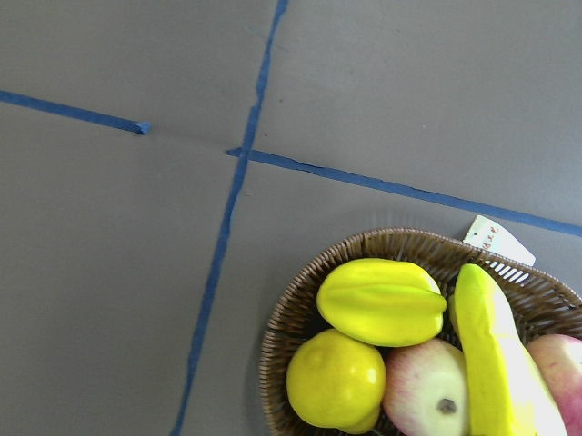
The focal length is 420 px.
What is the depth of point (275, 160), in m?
0.392
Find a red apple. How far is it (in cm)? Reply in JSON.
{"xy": [425, 401], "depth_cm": 30.8}
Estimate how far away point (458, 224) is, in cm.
40.6
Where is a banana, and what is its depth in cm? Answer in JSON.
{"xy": [512, 403], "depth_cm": 27.8}
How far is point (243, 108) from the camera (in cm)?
39.3
